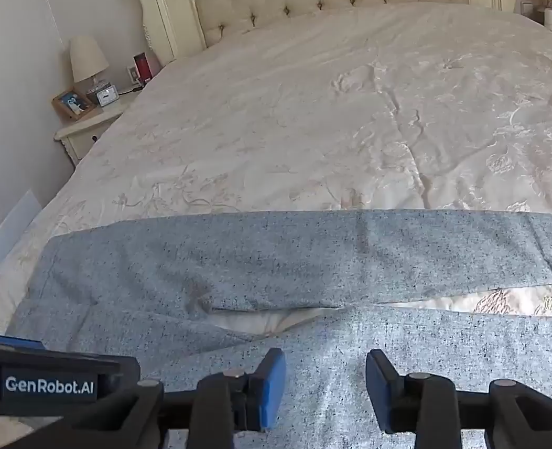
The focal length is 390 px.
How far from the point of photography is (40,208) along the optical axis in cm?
159.4

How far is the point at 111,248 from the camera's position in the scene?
620mm

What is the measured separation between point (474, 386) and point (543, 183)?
371 mm

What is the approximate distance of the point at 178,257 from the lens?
1.831 ft

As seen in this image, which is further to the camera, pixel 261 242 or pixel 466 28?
pixel 466 28

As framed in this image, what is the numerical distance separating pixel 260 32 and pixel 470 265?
1.439 m

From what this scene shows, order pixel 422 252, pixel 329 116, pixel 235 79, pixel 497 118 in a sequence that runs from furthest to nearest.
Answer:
pixel 235 79, pixel 329 116, pixel 497 118, pixel 422 252

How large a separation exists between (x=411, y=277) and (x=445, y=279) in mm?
40

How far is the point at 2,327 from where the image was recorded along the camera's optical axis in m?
0.553

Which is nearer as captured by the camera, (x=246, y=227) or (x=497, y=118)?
(x=246, y=227)

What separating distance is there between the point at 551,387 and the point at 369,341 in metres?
0.187

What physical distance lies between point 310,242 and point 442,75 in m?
0.691

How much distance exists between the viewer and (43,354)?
11.9 cm

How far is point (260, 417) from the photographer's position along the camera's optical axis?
0.299 feet

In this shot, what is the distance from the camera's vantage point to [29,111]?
1.560 meters

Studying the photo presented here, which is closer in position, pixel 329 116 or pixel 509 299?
pixel 509 299

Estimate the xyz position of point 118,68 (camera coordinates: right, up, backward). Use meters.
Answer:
(-0.857, 0.842, -1.872)

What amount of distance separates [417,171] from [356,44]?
2.957ft

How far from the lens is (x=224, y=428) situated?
68 millimetres

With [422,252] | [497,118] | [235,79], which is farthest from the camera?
[235,79]

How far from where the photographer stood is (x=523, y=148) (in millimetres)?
568

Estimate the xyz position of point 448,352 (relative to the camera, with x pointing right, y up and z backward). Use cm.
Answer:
(16.5, -12.2, -33.7)

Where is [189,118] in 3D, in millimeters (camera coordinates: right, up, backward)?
(-242, 292, -1041)
